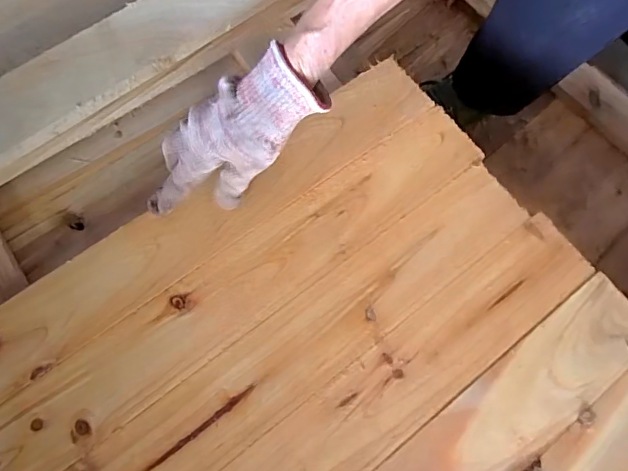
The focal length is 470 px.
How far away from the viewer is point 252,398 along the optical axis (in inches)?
15.11

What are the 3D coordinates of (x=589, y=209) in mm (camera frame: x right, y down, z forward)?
(419, -41, 754)

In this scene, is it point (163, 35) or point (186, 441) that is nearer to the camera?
point (186, 441)

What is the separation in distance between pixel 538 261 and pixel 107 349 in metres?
0.385

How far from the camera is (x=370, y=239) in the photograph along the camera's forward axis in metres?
0.437

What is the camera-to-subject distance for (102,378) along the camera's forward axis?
1.233 ft

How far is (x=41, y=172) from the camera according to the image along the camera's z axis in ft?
1.502

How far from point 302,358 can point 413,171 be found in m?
0.206

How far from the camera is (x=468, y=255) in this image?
44.0 centimetres

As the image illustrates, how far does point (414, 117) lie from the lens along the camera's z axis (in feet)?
1.595

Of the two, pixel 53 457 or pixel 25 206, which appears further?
pixel 25 206

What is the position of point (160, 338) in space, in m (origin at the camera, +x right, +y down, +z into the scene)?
(-0.129, 0.086, 0.390)

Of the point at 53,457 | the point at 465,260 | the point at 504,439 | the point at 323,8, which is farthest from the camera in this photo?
the point at 465,260

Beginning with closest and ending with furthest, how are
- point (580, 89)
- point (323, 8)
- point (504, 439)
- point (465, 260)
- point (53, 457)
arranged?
point (323, 8), point (53, 457), point (504, 439), point (465, 260), point (580, 89)

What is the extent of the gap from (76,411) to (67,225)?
0.177 metres

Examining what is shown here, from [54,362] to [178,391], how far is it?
0.104 metres

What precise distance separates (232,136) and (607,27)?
47.3cm

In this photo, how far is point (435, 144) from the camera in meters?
0.478

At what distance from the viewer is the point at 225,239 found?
42.1 cm

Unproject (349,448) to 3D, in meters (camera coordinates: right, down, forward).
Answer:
(0.027, 0.167, 0.379)

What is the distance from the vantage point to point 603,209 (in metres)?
0.754

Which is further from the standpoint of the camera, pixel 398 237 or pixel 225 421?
pixel 398 237

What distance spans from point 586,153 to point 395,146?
0.490m
